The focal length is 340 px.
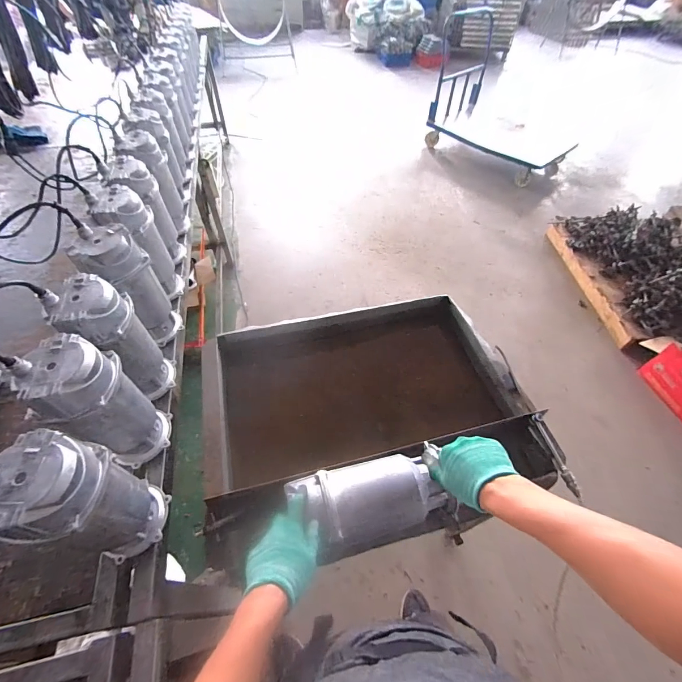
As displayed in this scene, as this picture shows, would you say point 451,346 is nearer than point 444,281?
Yes

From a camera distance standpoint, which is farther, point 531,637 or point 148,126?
point 531,637

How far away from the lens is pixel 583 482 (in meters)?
1.785

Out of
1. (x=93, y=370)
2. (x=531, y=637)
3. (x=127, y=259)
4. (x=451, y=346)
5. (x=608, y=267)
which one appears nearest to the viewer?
(x=93, y=370)

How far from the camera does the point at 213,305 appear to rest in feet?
6.225

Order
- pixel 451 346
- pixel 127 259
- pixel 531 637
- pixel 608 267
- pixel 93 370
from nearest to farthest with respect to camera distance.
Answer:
pixel 93 370, pixel 127 259, pixel 451 346, pixel 531 637, pixel 608 267

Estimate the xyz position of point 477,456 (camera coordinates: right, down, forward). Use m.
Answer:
(0.198, 0.167, 0.496)

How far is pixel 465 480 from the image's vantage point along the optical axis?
19.07 inches

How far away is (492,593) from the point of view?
1283 mm

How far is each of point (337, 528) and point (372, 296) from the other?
5.759ft

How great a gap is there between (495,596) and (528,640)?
5.86 inches

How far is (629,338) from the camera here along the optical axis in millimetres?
1908

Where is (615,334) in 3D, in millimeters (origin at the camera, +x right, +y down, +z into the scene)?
(1634, -39, 2037)

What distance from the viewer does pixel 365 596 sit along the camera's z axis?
1.291 meters

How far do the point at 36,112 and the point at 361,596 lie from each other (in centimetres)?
262.4

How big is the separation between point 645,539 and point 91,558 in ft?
2.763

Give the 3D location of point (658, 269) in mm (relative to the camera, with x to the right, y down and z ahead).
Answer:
(1872, -422, 2017)

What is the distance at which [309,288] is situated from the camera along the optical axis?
2.358m

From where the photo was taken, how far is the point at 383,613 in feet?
4.173

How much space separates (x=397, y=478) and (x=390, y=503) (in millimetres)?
44

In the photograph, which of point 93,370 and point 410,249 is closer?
point 93,370

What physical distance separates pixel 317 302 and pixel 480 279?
1080 millimetres

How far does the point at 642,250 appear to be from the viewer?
6.905 ft
